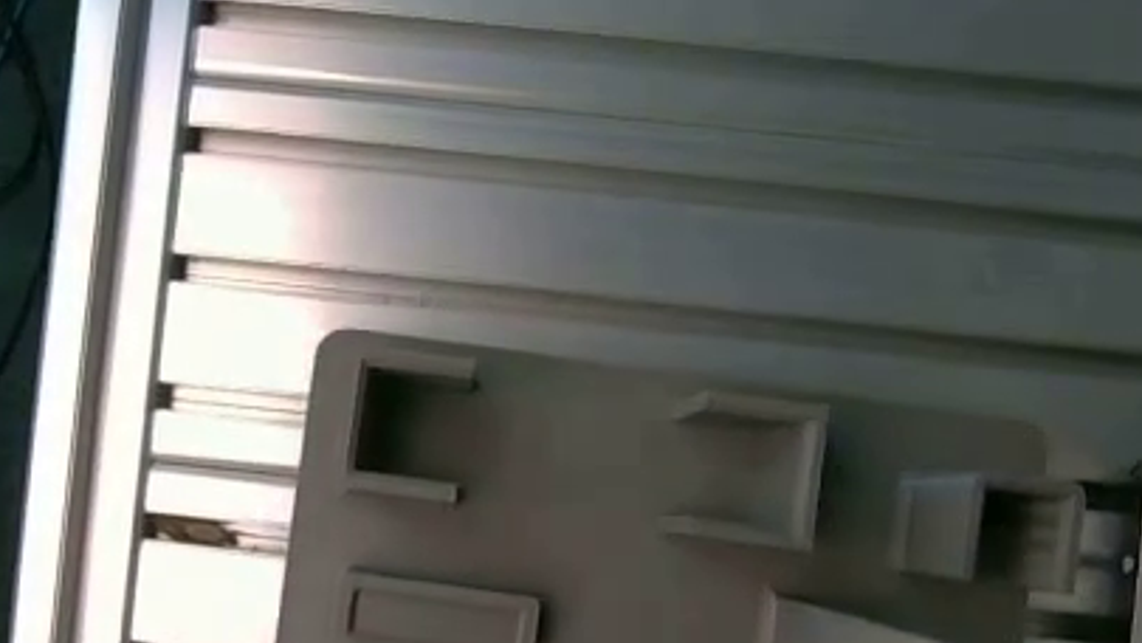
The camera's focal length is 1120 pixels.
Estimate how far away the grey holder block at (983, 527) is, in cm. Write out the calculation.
Actual size ~ 4.9 cm
Opposite edges: (894, 516), (1079, 539)
Apparent size = sqrt((1079 - 894)**2 + (539 - 516)**2) = 186 px
Distance = focal length * actual size / apparent size = 1120 * 4.9 / 186 = 29.5 cm
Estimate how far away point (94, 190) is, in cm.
34.2
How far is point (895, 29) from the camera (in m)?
0.335
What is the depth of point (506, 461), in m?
0.332
